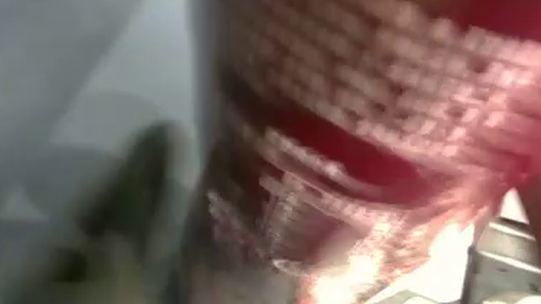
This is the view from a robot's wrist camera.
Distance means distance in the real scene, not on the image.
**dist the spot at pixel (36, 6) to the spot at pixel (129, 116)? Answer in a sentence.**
The direct distance between the spot at pixel (36, 6) and the spot at pixel (129, 116) works out to 9.0 cm.

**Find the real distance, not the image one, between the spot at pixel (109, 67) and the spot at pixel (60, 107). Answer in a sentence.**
From the spot at pixel (109, 67) to the spot at pixel (60, 107) it is 3.5 cm.

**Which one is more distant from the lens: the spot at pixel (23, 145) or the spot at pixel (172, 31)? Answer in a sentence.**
Between the spot at pixel (23, 145) and the spot at pixel (172, 31), the one lying at greater depth is the spot at pixel (172, 31).

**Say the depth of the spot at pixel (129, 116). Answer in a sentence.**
Seen from the camera, the spot at pixel (129, 116) lies at a depth of 25.0 cm.

